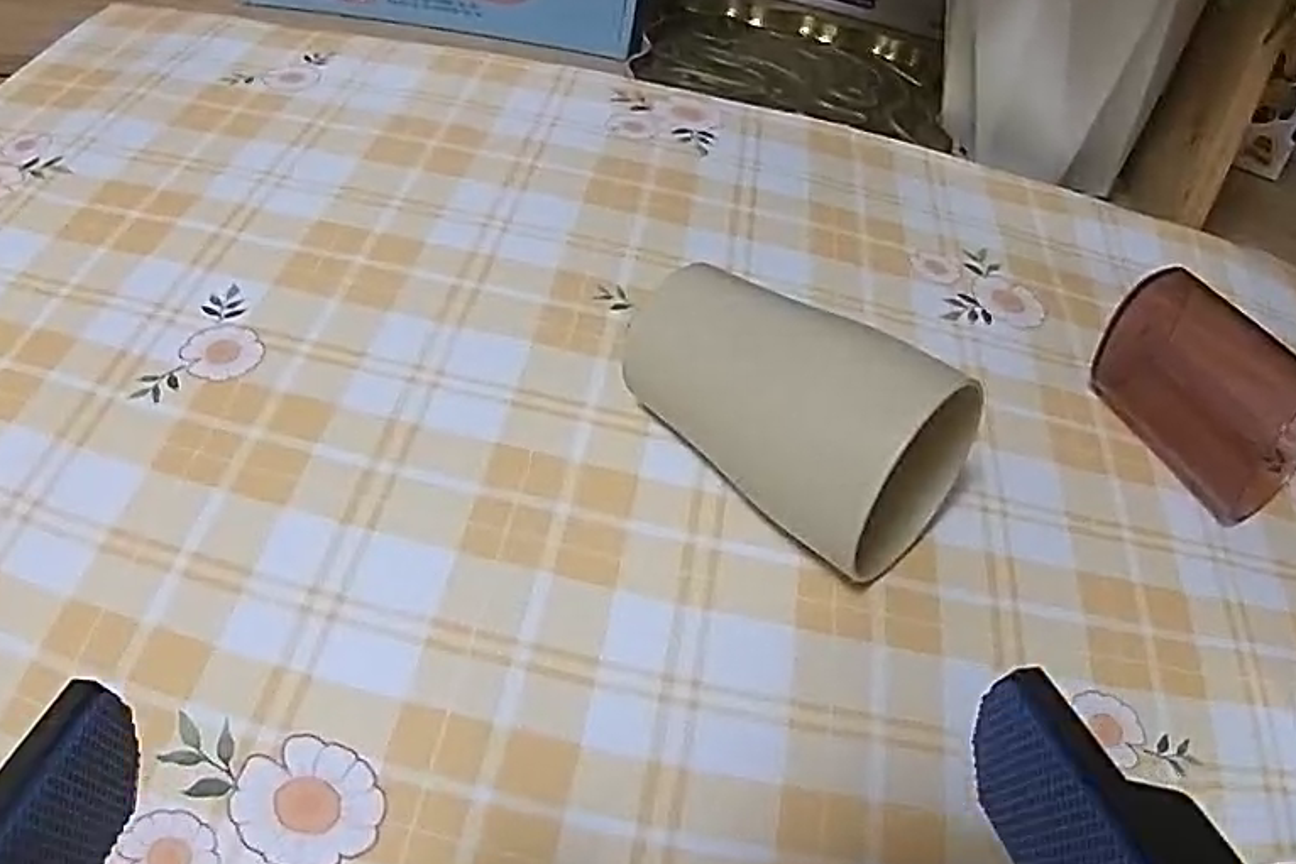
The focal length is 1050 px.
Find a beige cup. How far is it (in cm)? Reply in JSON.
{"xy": [843, 430], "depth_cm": 28.7}
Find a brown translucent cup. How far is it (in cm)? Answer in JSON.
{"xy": [1229, 408], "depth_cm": 33.8}
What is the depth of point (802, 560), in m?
0.33
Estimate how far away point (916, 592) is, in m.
0.32
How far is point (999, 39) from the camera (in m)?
0.54
